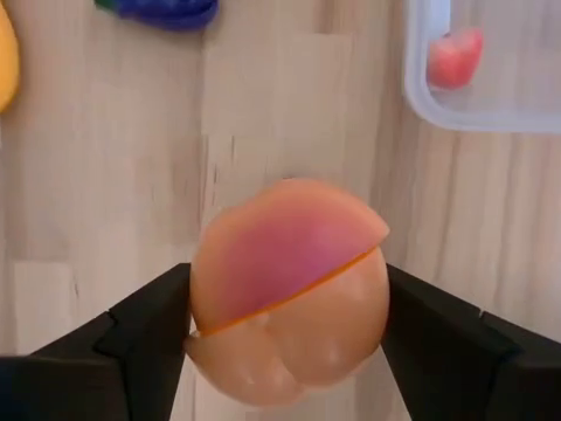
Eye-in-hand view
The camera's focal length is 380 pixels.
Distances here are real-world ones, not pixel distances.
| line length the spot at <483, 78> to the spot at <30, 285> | 340 mm |
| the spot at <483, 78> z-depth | 252 mm |
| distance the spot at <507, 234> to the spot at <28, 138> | 333 mm |
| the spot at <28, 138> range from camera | 246 mm |
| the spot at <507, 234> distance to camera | 264 mm |
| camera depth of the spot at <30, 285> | 258 mm |
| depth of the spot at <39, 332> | 262 mm |
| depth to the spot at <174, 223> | 256 mm |
